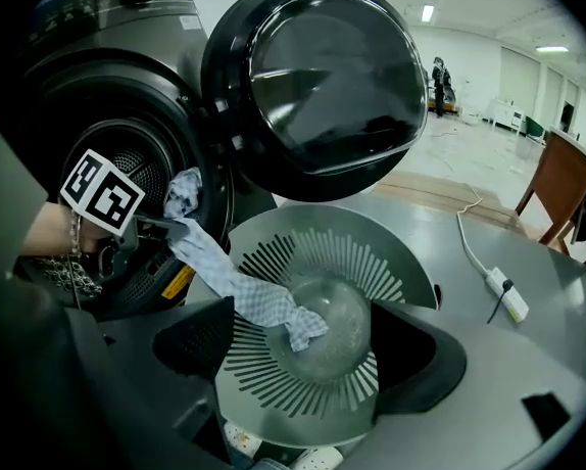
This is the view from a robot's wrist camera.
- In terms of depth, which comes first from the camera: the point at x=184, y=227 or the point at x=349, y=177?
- Should be the point at x=184, y=227.
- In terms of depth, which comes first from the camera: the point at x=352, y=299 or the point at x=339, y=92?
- Should be the point at x=339, y=92.
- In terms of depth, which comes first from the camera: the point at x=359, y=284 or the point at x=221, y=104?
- Should be the point at x=221, y=104.
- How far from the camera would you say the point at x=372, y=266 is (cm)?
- Depth: 26.8 cm.
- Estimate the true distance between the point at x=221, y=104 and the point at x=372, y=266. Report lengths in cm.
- It comes to 37.5 cm.
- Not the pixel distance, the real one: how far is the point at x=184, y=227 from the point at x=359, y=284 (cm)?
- About 40.9 cm.
